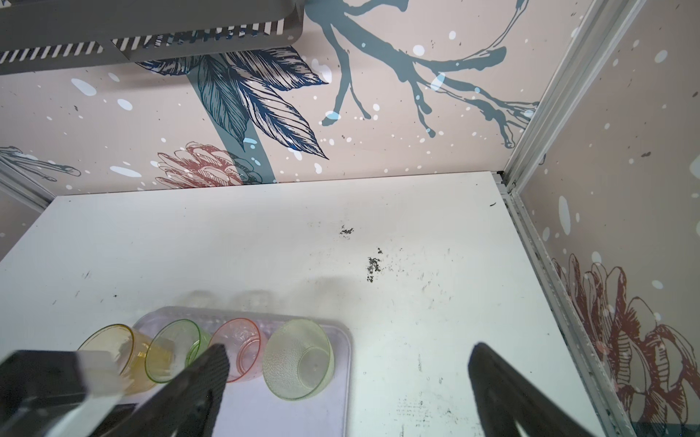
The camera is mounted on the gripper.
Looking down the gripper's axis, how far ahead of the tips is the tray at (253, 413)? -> I'd say 0.133 metres.
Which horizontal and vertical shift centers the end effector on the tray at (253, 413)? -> Approximately 0.133 metres to the left and 0.308 metres down.
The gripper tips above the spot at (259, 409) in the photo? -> Yes.
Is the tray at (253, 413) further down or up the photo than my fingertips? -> The tray at (253, 413) is further down in the photo.
